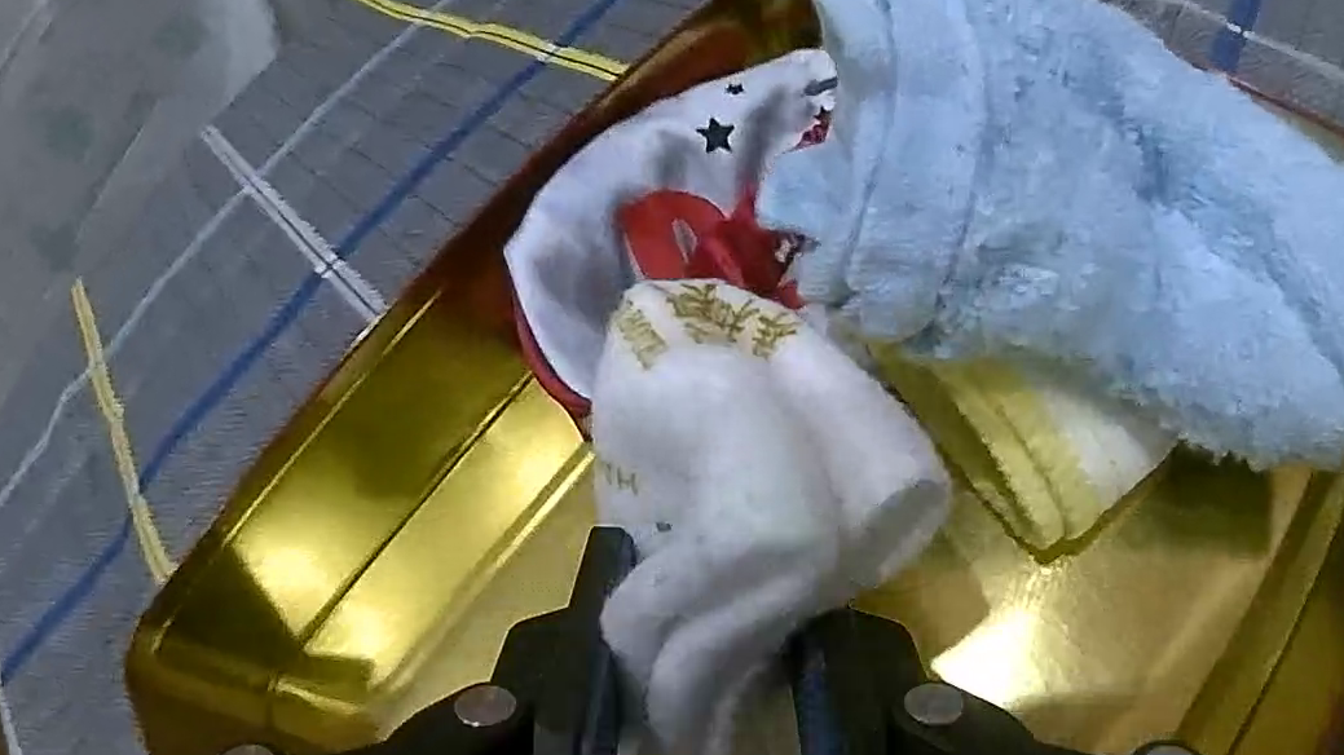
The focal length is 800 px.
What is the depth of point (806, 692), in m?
0.085
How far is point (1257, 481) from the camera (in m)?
0.127
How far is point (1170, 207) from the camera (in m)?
0.102
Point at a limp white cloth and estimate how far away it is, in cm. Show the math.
Position in the image: (766, 477)
Edges: (633, 571), (917, 554)
Apparent size = √((917 - 633)² + (571 - 554)²) = 285 px
Physical size ≈ 3.4 cm
Depth = focal length × physical size / apparent size = 800 × 3.4 / 285 = 9.5 cm
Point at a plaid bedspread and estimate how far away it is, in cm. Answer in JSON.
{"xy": [479, 40], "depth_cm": 29.7}
